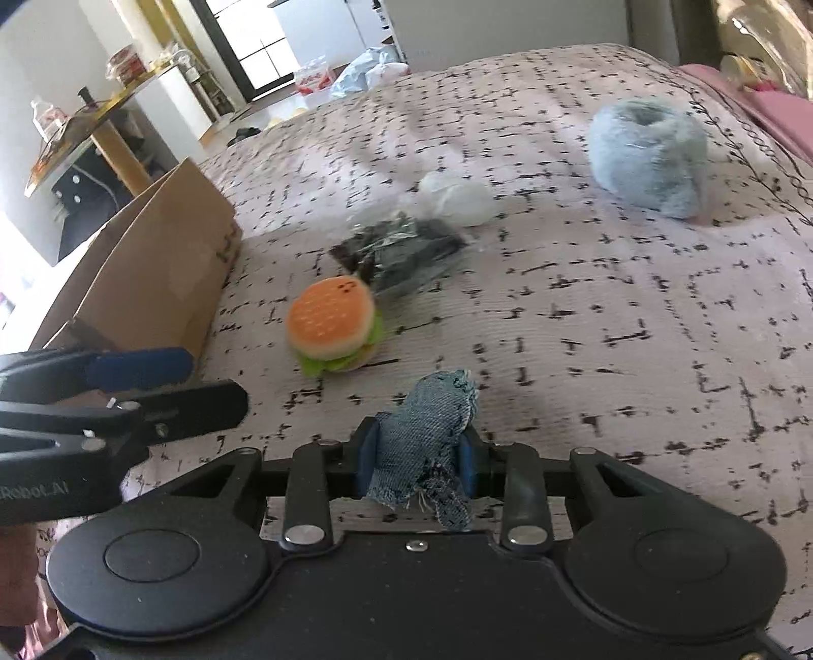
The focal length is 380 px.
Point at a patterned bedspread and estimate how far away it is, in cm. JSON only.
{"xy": [650, 340], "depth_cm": 16.3}
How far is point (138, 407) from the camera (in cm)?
9.3
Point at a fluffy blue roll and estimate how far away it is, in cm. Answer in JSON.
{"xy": [648, 152], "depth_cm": 18.1}
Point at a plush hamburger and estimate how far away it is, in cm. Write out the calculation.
Pixel: (334, 326)
Edge pixels: (289, 342), (376, 311)
Size in pixels = √((376 − 289)² + (342 − 311)²) = 92 px
Actual size ≈ 4.9 cm
Distance from the camera = focal length × actual size ÷ size in pixels = 380 × 4.9 ÷ 92 = 20.2 cm
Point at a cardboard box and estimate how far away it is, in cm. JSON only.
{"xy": [145, 283], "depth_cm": 20.2}
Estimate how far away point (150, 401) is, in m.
0.099
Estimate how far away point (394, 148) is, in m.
0.360
